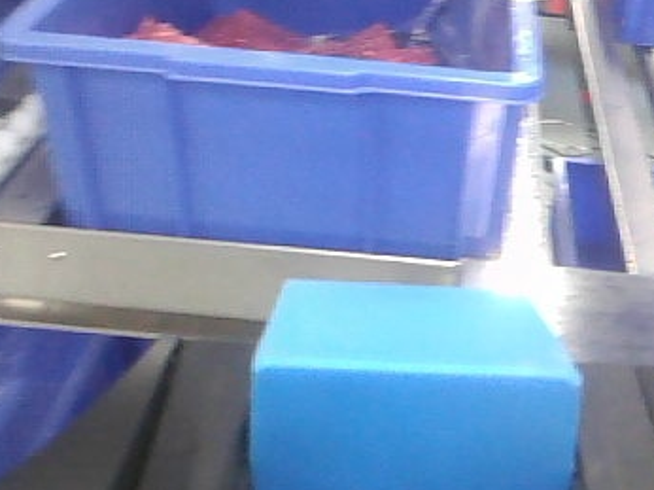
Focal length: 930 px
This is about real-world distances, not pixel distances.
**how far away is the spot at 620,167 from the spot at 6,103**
Roughly 0.559 metres.

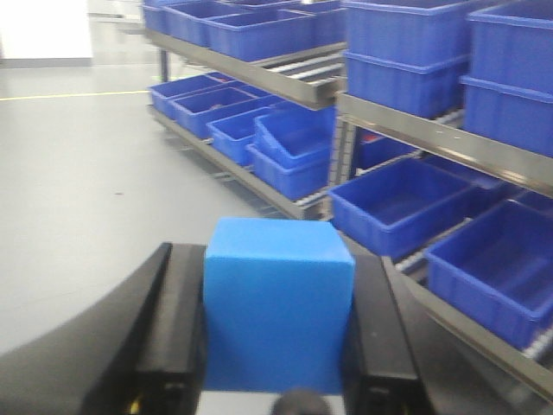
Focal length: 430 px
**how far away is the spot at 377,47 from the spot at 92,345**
Roughly 1.277 metres.

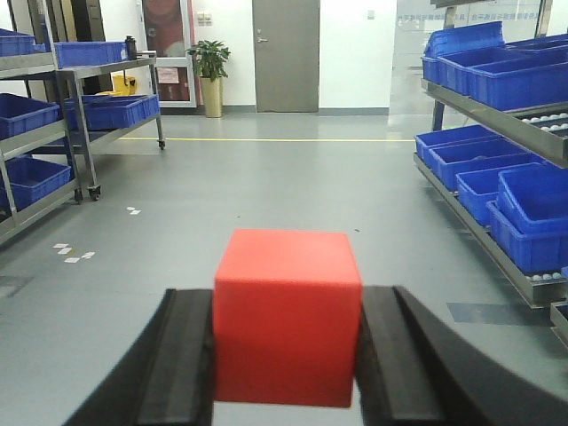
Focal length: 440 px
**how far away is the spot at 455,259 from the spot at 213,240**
Roughly 1.211 metres.

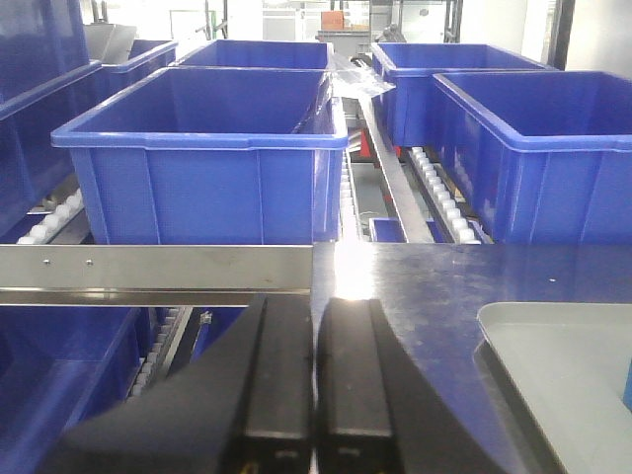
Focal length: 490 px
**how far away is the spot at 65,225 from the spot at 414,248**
Roughly 0.511 metres.

